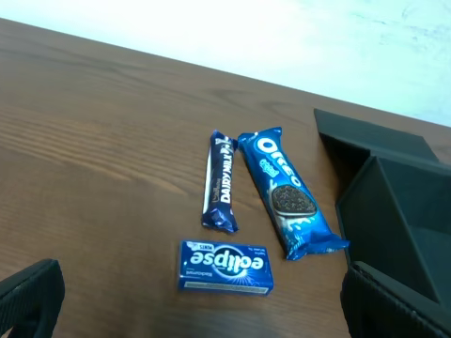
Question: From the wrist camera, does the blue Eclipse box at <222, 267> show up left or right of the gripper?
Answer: It's right for the blue Eclipse box at <222, 267>.

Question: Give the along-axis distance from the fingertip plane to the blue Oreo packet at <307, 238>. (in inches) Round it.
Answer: Still 6 in.

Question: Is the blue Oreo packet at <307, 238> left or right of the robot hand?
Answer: It's right for the blue Oreo packet at <307, 238>.

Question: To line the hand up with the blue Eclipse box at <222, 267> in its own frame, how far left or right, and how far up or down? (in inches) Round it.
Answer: Move the gripper 1 in right and 4 in down.

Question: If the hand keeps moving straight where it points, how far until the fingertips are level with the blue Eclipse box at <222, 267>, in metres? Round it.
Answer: 0.12 m or so.

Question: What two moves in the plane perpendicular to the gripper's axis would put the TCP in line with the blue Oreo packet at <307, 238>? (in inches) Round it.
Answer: Shift 4 in right and 4 in down.

